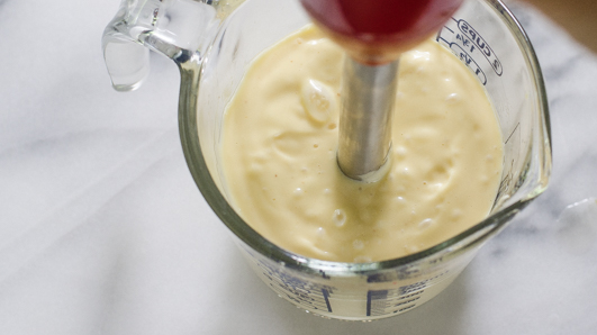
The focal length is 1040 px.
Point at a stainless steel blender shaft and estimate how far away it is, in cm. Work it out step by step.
Position in the image: (365, 118)
Endpoints: (361, 180), (370, 65)
Span in the image = √((370 - 361)² + (180 - 65)²) = 115 px
Actual span ≈ 4.0 cm
Distance = focal length × actual span / span in the image = 1040 × 4.0 / 115 = 36.2 cm
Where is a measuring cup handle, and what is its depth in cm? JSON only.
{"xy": [156, 32], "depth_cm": 37.2}
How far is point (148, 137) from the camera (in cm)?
43.6
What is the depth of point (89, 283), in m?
0.410
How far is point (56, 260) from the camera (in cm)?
41.4
